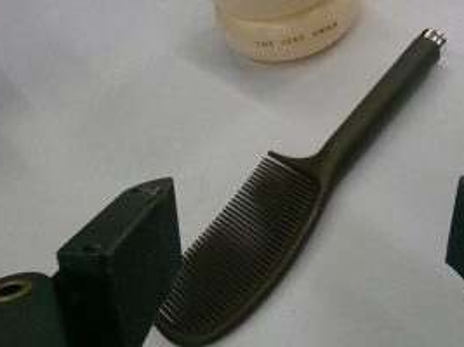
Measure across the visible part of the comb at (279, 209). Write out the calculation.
Real size ≈ 22.5 cm
Endpoints: (170, 341), (430, 29)
Size in the image = sqrt((430 - 170)^2 + (341 - 29)^2) = 406 px
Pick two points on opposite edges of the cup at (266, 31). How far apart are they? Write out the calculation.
Real size ≈ 8.0 cm
Endpoints: (223, 31), (344, 31)
Size in the image = 344 - 223 = 121 px
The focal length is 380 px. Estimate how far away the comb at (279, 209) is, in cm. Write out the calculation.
Depth = focal length * real size / size in the image = 380 * 22.5 / 406 = 21.1 cm
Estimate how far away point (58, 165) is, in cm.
25.3
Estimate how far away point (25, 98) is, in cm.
30.3
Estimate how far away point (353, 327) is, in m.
0.161
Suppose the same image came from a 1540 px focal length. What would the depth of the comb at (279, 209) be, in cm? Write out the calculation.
Depth = focal length * real size / size in the image = 1540 * 22.5 / 406 = 85.3 cm
